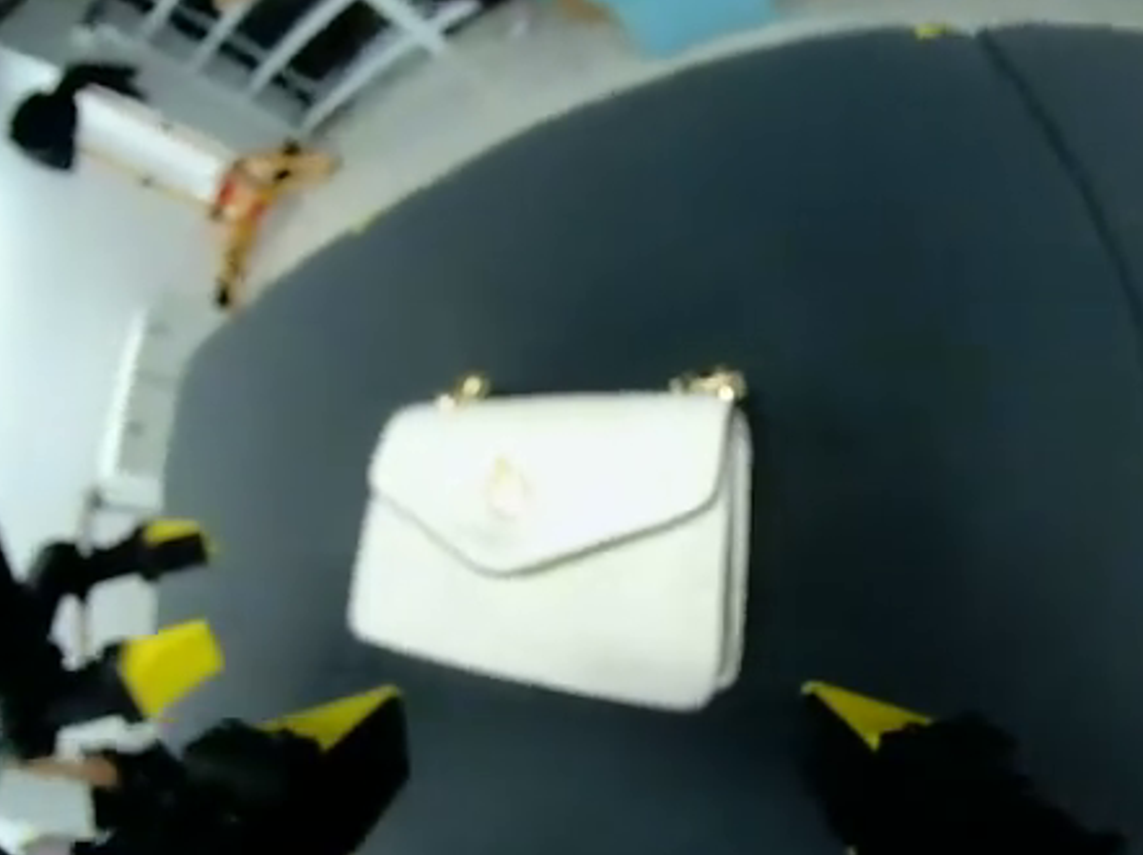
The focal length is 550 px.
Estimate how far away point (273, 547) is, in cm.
48.1
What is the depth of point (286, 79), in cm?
242.3
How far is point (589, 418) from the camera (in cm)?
24.6
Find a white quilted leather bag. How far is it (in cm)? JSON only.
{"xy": [553, 540], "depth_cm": 23.6}
